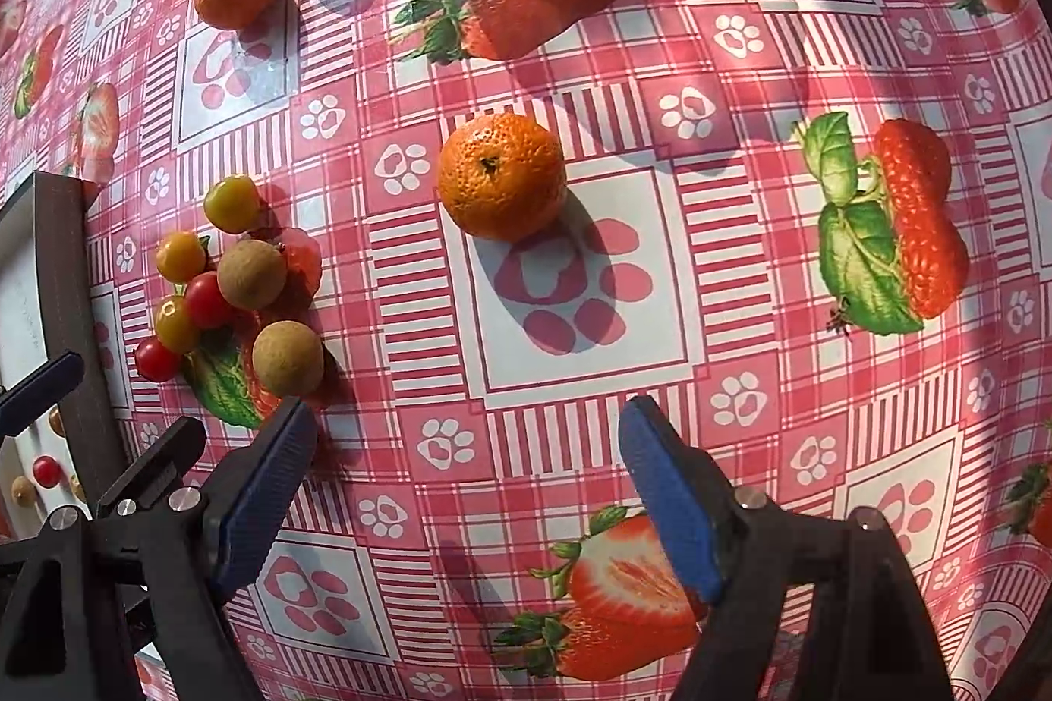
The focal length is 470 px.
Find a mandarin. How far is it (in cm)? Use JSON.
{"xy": [500, 165], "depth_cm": 11.5}
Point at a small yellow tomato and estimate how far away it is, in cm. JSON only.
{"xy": [180, 254], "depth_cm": 15.9}
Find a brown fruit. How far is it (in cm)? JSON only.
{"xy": [251, 271], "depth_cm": 14.3}
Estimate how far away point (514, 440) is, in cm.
14.3
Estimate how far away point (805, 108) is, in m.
0.120
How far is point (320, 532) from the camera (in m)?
0.160
